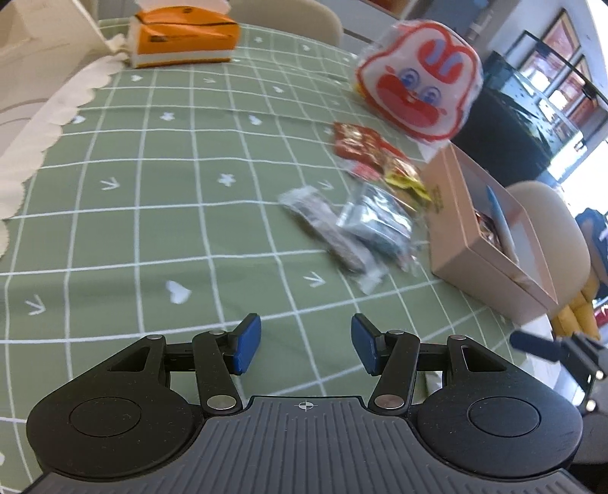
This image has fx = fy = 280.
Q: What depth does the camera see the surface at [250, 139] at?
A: 27.2 cm
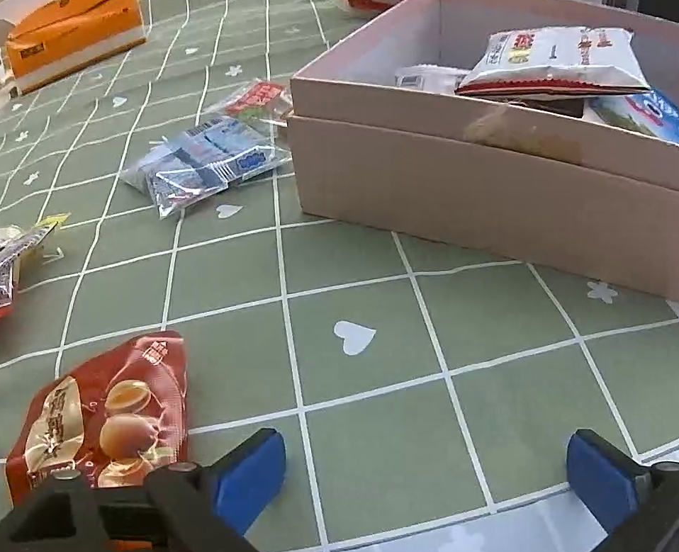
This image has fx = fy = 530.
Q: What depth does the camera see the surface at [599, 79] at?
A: 20.0 cm
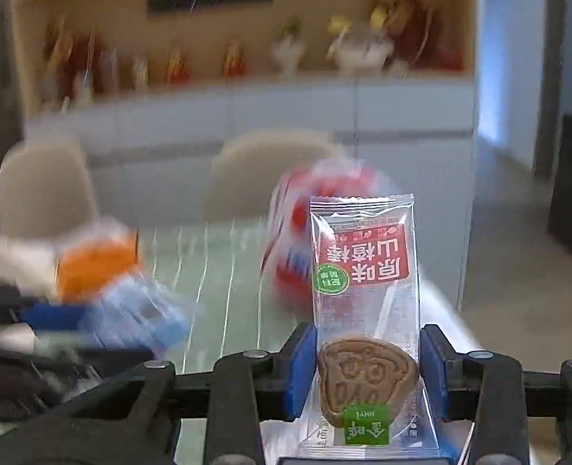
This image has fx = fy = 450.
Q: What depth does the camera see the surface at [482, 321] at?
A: 173.8 cm
